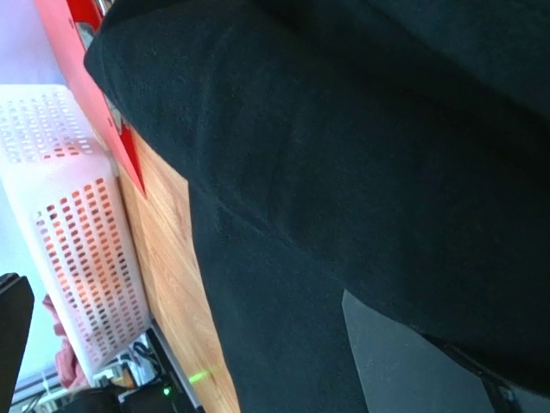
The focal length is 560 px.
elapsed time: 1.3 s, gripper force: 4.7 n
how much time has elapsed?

1.3 s

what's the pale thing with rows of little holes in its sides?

it's a white plastic basket.

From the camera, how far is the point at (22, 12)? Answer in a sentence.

From the lens, the point at (22, 12) is about 24.5 inches away.

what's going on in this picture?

it's a tilted close-up of dark fabric filling much of the view, with a wooden surface, a plastic basket and some clutter off to the left.

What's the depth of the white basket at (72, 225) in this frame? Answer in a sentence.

Along the camera's viewing axis, the white basket at (72, 225) is 20.9 inches out.

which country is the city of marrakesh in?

morocco

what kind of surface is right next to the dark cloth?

a light brown wooden surface is next to it.

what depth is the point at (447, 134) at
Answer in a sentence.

The distance from the camera to the point at (447, 134) is 4.3 inches.

